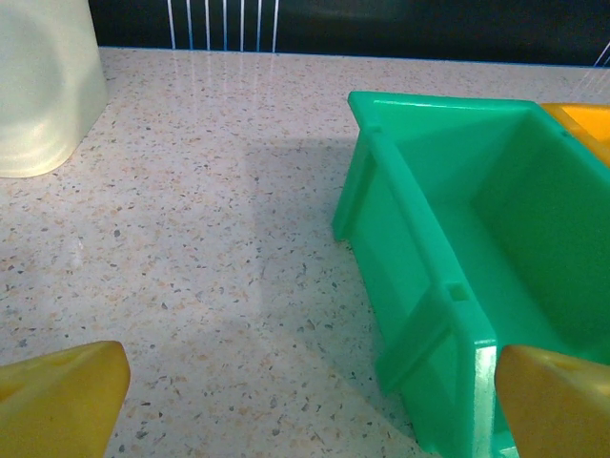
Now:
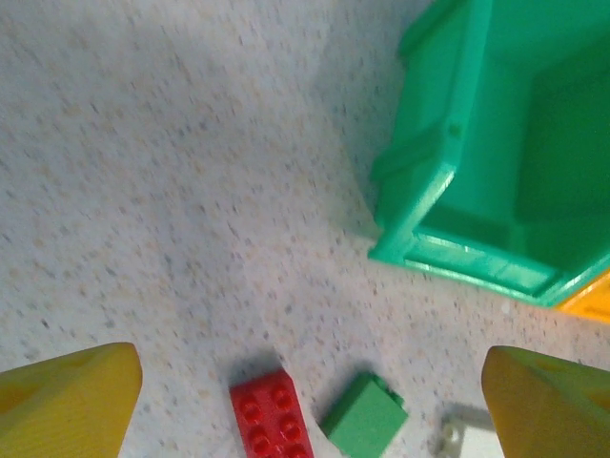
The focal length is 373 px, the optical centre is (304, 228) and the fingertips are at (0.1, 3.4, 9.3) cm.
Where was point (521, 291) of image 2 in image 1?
out of view
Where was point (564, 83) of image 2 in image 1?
[502, 198]
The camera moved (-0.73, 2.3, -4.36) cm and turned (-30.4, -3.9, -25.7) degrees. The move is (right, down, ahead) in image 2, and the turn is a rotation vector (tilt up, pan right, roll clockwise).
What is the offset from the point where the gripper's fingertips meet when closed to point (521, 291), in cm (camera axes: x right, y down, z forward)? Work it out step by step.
Same point in image 1: out of view, so can't triangulate
Depth ≈ 21.2 cm
Right of the camera ≈ 12.5 cm
Down from the camera ≈ 3.6 cm
Offset = (right, down, depth) - fingertips = (12.5, 3.6, 21.2) - (0.1, 3.4, 9.3) = (12.4, 0.2, 11.9) cm
Is that point where the fingertips would close? no
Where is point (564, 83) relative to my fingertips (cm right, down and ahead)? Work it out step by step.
Same point in image 1: (502, 198)
Lens distortion: small
With the camera's turn undone = (502, 198) rotated by (30.4, 3.9, 25.7) degrees = (606, 93)
Disparity in x = 606 - 564 = 42 px
Pixels from centre = 606 - 304 = 302 px
Depth = (focal length × move right - pixels from centre × move ahead) / disparity = (373 × (-0.73) - 302 × (-4.36)) / 42 = (-272.29 - (-1316.72)) / 42 = 1044.43 / 42 = 24.9 cm
Right of the camera ≈ 17.6 cm
Down from the camera ≈ -9.9 cm
Offset = (right, down, depth) - fingertips = (17.6, -9.9, 24.9) - (0.1, 3.4, 9.3) = (17.5, -13.3, 15.6) cm
Is that point where the fingertips would close? no
